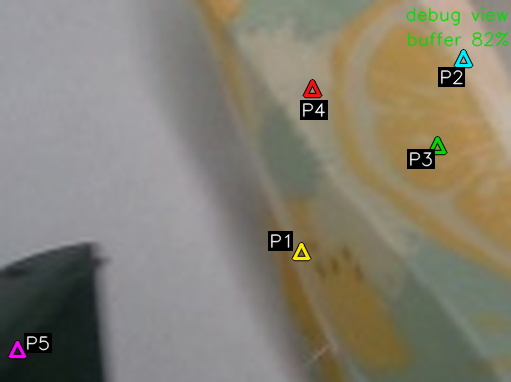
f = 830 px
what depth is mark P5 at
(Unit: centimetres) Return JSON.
{"value_cm": 7.6}
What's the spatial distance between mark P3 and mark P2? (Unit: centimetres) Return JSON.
{"value_cm": 1.5}
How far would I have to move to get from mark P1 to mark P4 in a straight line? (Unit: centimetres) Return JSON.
{"value_cm": 2.1}
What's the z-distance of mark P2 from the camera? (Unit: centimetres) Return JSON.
{"value_cm": 10.8}
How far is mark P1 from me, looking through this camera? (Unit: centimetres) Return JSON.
{"value_cm": 10.7}
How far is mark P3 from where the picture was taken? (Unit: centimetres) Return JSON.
{"value_cm": 10.0}
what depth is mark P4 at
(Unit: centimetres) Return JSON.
{"value_cm": 10.5}
